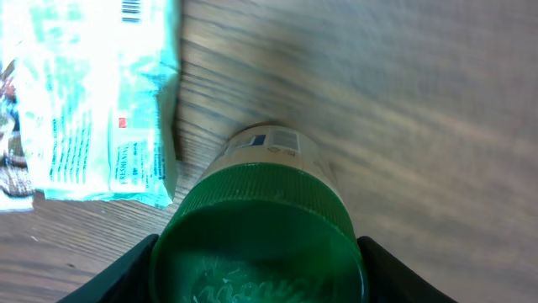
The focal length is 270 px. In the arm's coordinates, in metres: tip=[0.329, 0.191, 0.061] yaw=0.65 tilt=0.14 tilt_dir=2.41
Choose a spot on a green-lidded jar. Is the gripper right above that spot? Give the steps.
Green-lidded jar: pixel (256, 244)
Spot straight below the gripper: (266, 250)
Error right in the image ≈ -0.002 m
Error up in the image ≈ 0.015 m
Image right, in the arm's axes = (cos(yaw), sin(yaw)) = (cos(0.65), sin(0.65)) = (0.796, 0.605)
Image up, in the arm's axes = (-sin(yaw), cos(yaw)) = (-0.605, 0.796)
Move = error right × image right + error up × image up = -0.002 × (0.796, 0.605) + 0.015 × (-0.605, 0.796) = (-0.011, 0.011) m
Target = tip + move = (0.329, 0.191) + (-0.011, 0.011) = (0.318, 0.202) m
Length of the move = √((-0.011)² + 0.011²) = 0.016 m
Lined up (within 0.02 m)? 0.016 < 0.02, so yes
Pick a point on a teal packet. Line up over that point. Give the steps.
Teal packet: pixel (97, 64)
Spot straight below the gripper: (266, 250)
Error right in the image ≈ -0.081 m
Error up in the image ≈ 0.063 m
Image right, in the arm's axes = (cos(yaw), sin(yaw)) = (cos(0.65), sin(0.65)) = (0.796, 0.605)
Image up, in the arm's axes = (-sin(yaw), cos(yaw)) = (-0.605, 0.796)
Move = error right × image right + error up × image up = -0.081 × (0.796, 0.605) + 0.063 × (-0.605, 0.796) = (-0.103, 0.001) m
Target = tip + move = (0.329, 0.191) + (-0.103, 0.001) = (0.226, 0.192) m
Length of the move = √((-0.103)² + 0.001²) = 0.103 m
Lined up already (within 0.02 m)? 0.103 ≥ 0.02, so no
